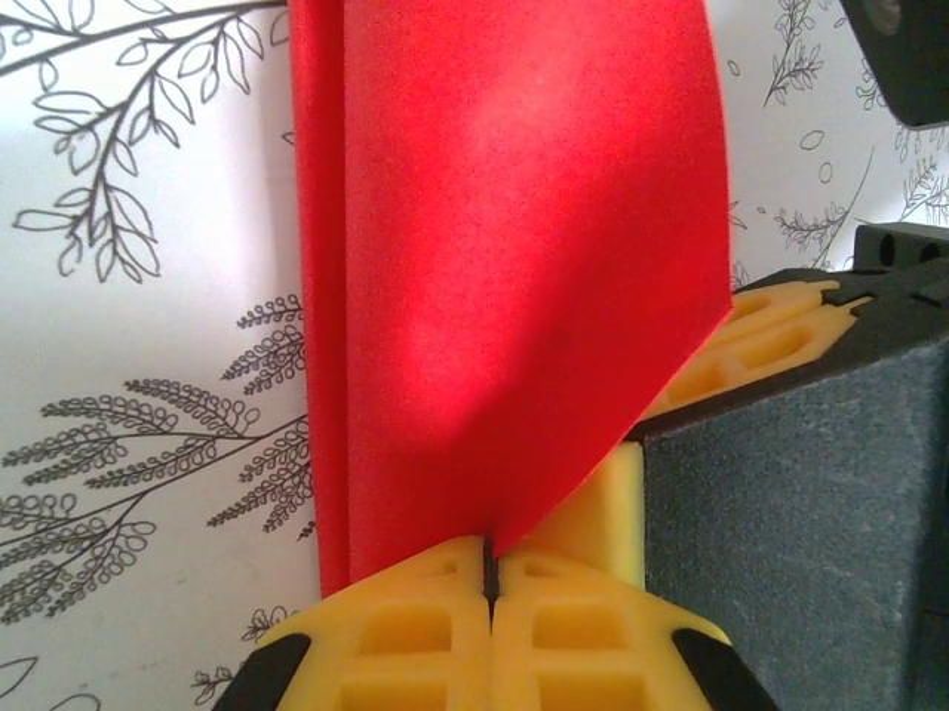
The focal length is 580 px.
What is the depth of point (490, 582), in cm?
7.4
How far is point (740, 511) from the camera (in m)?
0.070
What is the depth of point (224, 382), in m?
0.082
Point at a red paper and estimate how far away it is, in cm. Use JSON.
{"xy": [528, 252], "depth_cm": 7.6}
